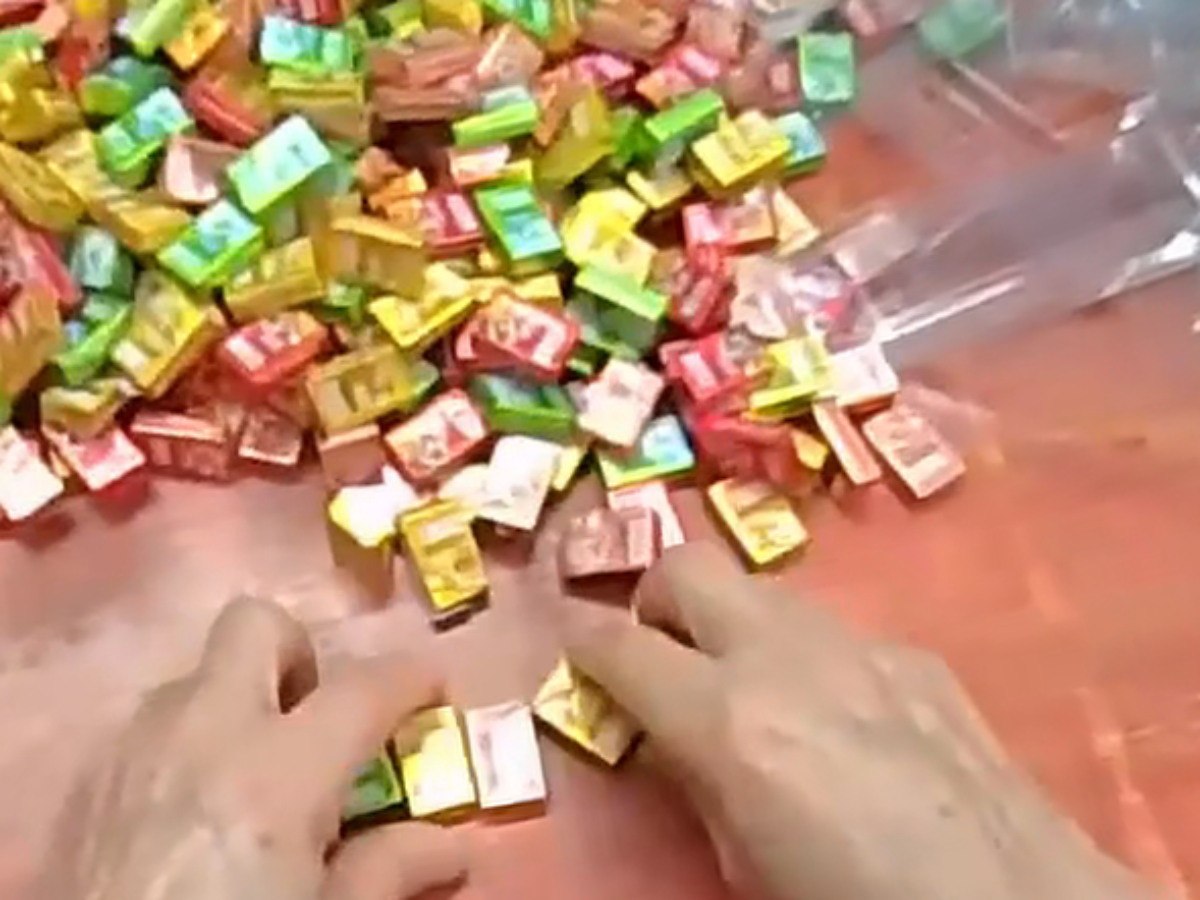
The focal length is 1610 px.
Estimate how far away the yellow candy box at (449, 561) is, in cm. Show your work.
Edges: (422, 502), (472, 613)
Physical span ~ 3.2 cm
Span in pixels = sqrt((472 - 422)**2 + (613 - 502)**2) = 122 px
Distance from the camera = focal length * physical span / span in pixels = 1610 * 3.2 / 122 = 42.2 cm
